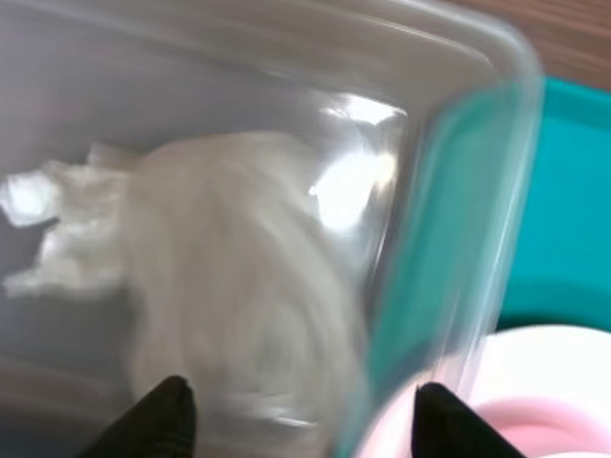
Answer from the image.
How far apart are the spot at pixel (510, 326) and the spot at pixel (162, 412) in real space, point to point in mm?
about 224 mm
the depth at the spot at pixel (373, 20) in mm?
about 243 mm
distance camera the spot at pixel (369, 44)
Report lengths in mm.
about 243 mm
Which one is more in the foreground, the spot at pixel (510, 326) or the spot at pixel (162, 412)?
the spot at pixel (162, 412)
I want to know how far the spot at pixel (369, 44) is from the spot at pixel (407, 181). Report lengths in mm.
about 66 mm
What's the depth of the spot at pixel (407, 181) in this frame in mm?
about 244 mm
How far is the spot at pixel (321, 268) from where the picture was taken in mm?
about 229 mm
